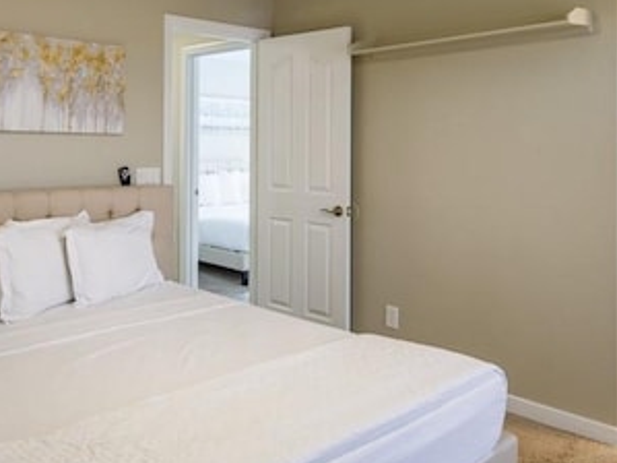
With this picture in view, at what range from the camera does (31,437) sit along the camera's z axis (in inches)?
65.4

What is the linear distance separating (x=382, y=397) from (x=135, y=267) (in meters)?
1.58

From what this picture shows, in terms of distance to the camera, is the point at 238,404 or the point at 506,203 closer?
the point at 238,404

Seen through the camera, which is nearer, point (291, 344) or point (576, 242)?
point (291, 344)

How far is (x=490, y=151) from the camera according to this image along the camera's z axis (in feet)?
11.6

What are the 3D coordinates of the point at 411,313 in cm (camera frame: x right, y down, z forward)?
(59, 47, 397)

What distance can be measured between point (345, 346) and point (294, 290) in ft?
6.21

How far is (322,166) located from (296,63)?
73cm

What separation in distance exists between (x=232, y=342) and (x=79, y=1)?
2140 mm

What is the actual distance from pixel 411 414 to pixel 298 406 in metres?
0.34

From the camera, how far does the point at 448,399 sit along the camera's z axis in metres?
2.14

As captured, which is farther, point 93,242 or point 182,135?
point 182,135

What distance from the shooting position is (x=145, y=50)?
3655 mm

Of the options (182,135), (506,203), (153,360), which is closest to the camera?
(153,360)

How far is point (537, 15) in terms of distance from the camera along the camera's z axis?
3291 mm

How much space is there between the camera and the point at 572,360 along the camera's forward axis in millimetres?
3392

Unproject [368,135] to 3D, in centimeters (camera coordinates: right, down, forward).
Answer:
(36, -62, 402)

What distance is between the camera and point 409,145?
385cm

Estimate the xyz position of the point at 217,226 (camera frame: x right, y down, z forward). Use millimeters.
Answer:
(-955, -64, 6453)

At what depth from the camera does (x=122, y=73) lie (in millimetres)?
3527

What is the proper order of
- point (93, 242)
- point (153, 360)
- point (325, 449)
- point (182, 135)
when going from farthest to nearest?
point (182, 135) > point (93, 242) > point (153, 360) > point (325, 449)

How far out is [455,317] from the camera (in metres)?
3.79

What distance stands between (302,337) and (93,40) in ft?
6.83
